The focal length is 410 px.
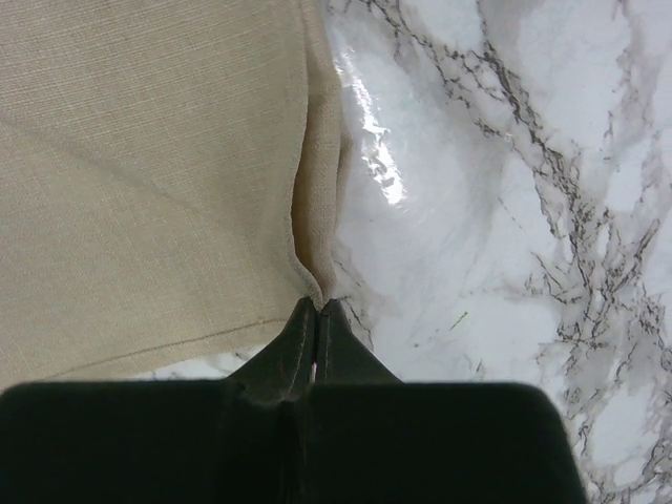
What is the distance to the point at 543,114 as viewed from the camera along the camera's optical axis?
0.548 feet

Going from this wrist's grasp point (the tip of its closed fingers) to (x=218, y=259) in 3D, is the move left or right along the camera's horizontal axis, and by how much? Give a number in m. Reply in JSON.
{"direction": "left", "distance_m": 0.044}

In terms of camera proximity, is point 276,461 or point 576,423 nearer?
point 276,461

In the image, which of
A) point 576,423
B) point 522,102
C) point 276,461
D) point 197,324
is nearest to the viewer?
point 276,461

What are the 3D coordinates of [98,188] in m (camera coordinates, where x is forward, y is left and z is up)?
(0.151, 0.089, 0.024)

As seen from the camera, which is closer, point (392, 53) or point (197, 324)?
point (392, 53)

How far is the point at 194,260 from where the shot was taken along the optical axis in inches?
6.76

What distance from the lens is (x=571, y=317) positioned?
0.221 meters

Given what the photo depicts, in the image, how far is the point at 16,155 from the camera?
0.469 ft

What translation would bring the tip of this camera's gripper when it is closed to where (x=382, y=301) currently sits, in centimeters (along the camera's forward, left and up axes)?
(5.1, -2.7, -0.3)

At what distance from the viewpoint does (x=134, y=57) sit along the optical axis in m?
0.134

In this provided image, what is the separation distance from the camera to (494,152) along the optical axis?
172mm

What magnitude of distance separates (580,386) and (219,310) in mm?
217

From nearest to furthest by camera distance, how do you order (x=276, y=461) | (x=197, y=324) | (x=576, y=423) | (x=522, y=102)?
(x=276, y=461)
(x=522, y=102)
(x=197, y=324)
(x=576, y=423)

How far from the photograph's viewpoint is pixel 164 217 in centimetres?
16.1

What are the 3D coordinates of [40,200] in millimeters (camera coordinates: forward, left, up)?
(152, 111, 20)

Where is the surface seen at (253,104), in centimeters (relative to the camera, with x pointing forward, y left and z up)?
(14.6, 3.0, 5.3)

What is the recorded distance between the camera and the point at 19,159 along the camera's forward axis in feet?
0.471

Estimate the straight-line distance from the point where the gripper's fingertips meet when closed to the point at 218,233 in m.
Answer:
0.054

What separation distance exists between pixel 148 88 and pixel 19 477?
13.7cm

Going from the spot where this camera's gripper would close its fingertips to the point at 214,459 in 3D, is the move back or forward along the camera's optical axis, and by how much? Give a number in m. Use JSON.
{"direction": "back", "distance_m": 0.114}

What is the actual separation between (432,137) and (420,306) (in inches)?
3.25

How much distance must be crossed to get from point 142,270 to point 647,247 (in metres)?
0.240

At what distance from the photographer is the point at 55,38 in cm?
12.9

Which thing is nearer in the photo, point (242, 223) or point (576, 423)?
point (242, 223)

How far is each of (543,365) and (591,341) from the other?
1.17 inches

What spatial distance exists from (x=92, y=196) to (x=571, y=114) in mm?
192
